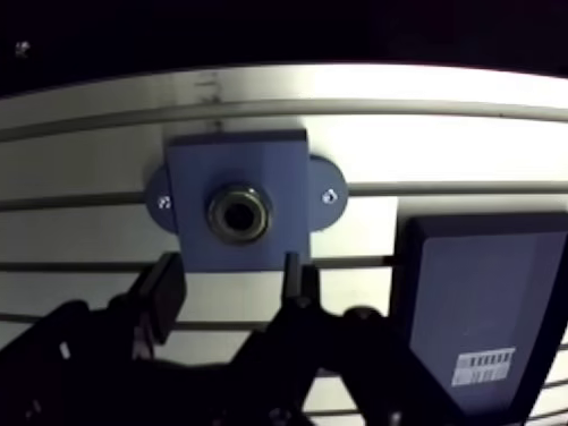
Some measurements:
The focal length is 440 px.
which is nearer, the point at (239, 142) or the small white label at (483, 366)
The point at (239, 142).
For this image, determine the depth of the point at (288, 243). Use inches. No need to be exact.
About 10 in.
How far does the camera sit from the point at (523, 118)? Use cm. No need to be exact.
About 23 cm.
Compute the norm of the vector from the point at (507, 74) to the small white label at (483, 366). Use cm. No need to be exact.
About 22 cm.
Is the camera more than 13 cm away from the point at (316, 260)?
Yes.
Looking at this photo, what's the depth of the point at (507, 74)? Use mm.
About 221 mm.
